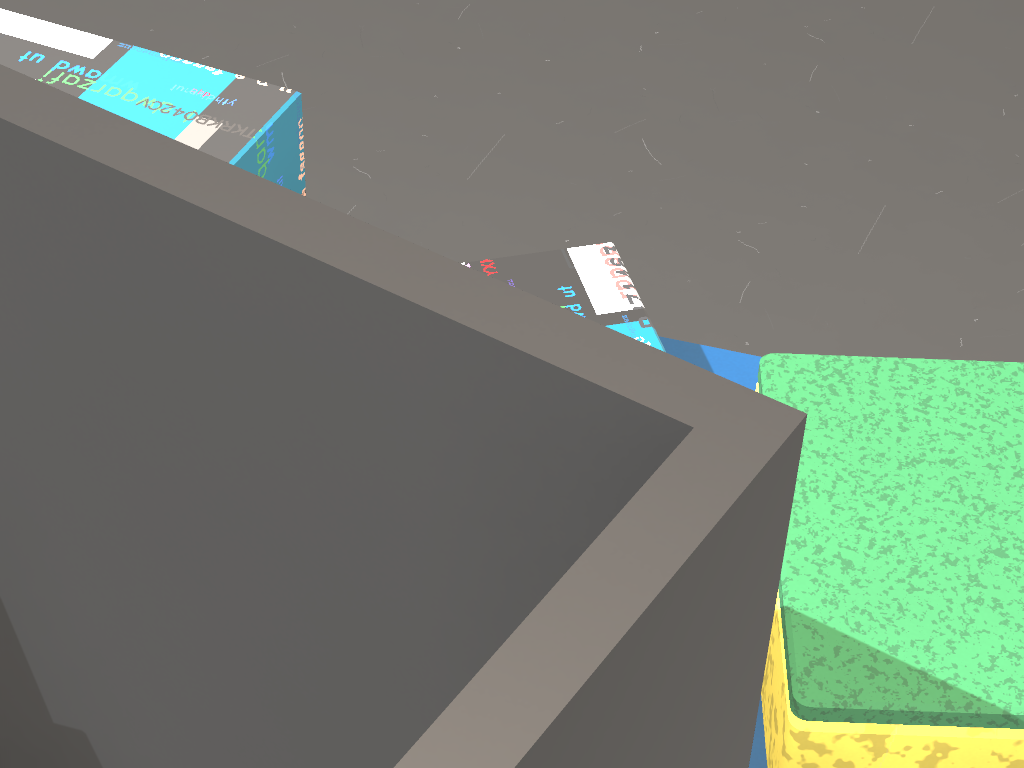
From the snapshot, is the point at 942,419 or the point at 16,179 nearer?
the point at 16,179

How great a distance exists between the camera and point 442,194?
5.983 ft

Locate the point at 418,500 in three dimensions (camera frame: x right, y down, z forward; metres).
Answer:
(-0.013, 0.016, 0.281)

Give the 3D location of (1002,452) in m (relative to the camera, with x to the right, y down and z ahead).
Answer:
(0.102, 0.014, 0.435)

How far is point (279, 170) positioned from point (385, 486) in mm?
197

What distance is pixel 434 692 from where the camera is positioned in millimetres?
304

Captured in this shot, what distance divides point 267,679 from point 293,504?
0.142 feet

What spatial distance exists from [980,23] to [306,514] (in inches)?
73.53

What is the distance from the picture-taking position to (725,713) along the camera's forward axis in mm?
267

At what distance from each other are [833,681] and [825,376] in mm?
86

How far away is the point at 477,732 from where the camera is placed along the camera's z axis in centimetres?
20.9

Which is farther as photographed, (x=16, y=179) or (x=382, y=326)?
(x=16, y=179)

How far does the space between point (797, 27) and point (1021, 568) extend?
168.9 centimetres

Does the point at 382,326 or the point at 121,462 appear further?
the point at 121,462

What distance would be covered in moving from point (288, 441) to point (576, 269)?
0.697ft

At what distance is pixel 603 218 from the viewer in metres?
1.805

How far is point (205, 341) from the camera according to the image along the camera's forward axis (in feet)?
0.944

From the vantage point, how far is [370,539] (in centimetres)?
29.2

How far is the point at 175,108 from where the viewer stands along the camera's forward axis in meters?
0.458

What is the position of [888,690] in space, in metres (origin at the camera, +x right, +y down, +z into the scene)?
(0.069, 0.056, 0.386)

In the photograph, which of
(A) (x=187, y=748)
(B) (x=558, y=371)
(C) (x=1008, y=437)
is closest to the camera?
(B) (x=558, y=371)

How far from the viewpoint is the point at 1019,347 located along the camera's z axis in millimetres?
1692

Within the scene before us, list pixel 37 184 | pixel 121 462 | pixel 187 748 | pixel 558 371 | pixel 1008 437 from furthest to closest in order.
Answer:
pixel 1008 437
pixel 187 748
pixel 121 462
pixel 37 184
pixel 558 371
